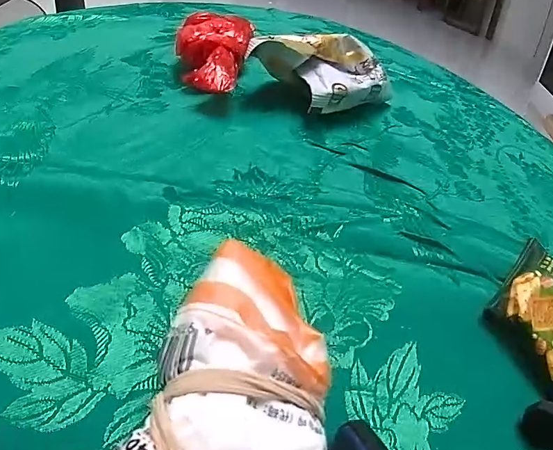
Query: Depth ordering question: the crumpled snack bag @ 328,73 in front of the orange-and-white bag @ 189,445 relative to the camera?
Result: no
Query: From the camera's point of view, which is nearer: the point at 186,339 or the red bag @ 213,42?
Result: the point at 186,339
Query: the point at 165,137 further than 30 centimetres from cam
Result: no
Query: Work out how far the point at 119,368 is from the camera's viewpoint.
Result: ~11.1 centimetres
